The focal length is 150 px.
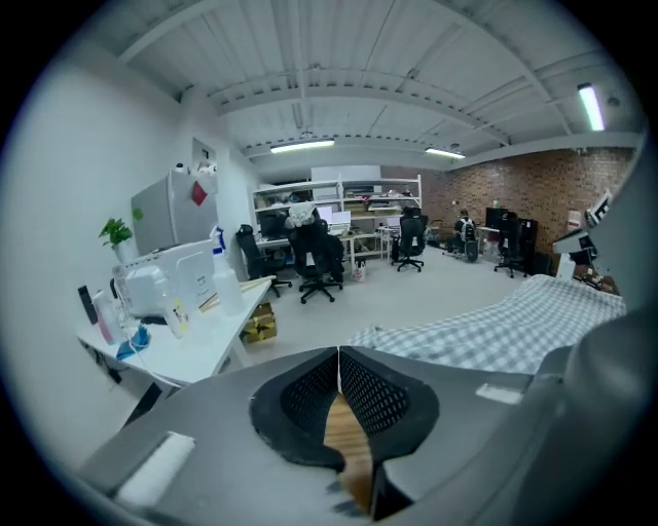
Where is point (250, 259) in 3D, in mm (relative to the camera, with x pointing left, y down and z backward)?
(1199, -99, -2089)

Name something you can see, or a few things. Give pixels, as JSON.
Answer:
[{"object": "cloth", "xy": [514, 318]}]

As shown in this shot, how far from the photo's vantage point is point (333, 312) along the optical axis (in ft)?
5.680

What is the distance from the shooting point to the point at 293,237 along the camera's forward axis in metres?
1.765

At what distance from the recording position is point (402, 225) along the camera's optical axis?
7.970ft

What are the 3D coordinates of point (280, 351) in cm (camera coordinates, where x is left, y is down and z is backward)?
(46.3, 75.6, -121.9)

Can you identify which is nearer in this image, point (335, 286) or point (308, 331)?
point (308, 331)

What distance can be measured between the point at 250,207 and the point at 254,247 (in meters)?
1.250

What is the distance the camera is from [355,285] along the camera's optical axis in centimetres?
237.4

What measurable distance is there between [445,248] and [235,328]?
4924 mm

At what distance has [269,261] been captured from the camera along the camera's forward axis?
7.566 feet

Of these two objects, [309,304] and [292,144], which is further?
[292,144]

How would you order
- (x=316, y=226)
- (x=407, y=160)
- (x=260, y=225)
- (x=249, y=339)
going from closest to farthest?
(x=249, y=339)
(x=316, y=226)
(x=260, y=225)
(x=407, y=160)

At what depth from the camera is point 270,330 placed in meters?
1.382

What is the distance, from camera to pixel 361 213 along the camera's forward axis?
3.264 metres

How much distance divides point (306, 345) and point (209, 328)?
104.3 cm

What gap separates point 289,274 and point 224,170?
216.2cm

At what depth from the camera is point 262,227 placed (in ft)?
9.473
